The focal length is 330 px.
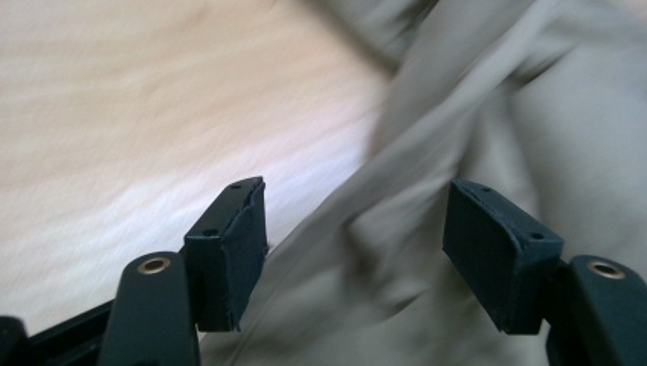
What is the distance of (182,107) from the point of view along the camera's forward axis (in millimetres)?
156

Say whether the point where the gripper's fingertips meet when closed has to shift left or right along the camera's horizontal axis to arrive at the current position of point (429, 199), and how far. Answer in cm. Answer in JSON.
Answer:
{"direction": "right", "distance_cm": 3.6}

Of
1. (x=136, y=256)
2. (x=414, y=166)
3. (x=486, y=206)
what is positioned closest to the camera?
(x=486, y=206)

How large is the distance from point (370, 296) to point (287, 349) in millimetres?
34

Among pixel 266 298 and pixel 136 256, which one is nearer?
pixel 266 298

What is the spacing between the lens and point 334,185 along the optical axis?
0.485 feet

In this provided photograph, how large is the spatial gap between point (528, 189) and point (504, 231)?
10.7 centimetres

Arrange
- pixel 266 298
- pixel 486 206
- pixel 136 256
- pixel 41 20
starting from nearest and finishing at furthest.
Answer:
pixel 486 206 → pixel 266 298 → pixel 136 256 → pixel 41 20

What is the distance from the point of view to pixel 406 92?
0.573ft

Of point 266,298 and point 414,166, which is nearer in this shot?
point 266,298

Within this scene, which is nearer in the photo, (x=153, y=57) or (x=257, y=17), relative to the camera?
(x=153, y=57)

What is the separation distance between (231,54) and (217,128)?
0.156 ft

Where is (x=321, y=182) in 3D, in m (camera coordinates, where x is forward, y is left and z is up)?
(0.149, 0.001, 0.001)

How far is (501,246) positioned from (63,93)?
0.611 ft

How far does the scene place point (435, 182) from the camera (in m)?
0.15

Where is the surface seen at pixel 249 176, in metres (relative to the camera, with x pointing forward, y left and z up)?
(0.146, 0.033, 0.003)

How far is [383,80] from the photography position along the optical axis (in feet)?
0.59

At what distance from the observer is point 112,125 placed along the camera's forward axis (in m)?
0.15

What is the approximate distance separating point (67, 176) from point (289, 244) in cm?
9.8

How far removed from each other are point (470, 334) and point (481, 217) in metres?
0.05

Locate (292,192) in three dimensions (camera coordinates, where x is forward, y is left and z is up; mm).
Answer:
(145, 14, -4)

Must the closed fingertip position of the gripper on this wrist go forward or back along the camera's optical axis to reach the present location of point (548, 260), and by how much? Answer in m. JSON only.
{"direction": "back", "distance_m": 0.045}

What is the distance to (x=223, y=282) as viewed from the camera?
2.82 inches

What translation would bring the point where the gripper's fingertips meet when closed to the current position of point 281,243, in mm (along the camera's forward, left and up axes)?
(3, 24, -14)

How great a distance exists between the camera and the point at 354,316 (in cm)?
11.0

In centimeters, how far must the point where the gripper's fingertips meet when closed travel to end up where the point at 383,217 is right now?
2.4

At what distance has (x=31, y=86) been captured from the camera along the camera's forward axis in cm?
15.1
